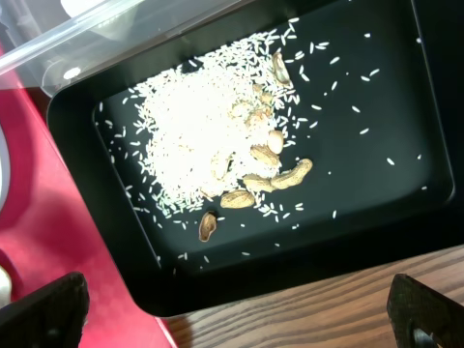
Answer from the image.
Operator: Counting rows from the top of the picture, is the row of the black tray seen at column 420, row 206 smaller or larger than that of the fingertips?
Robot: smaller
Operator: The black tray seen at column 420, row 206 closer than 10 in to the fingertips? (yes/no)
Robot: yes
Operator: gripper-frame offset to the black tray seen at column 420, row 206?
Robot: right by 5.4 in, down by 2.0 in, forward by 5.3 in
